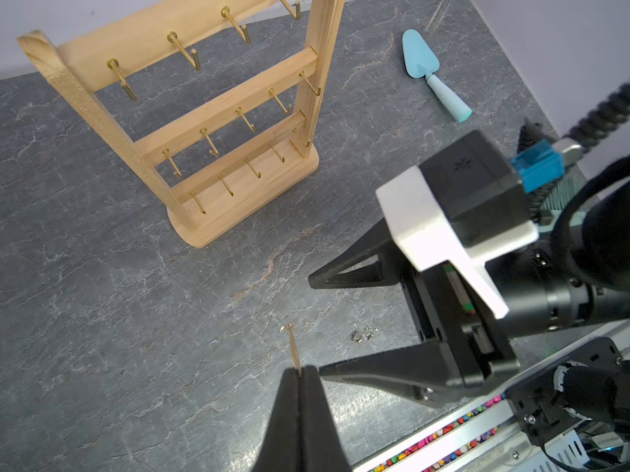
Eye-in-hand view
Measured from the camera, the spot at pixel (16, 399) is 306 millimeters away.
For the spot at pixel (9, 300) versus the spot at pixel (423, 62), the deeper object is the spot at pixel (423, 62).
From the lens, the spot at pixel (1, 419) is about 299 millimeters away.
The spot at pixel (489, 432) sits 399 millimeters from the camera.
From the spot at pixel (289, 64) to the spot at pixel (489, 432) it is 519 millimeters.
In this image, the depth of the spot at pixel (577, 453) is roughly 407 millimeters.
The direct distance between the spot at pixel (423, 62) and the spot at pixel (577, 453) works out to 634 millimeters.
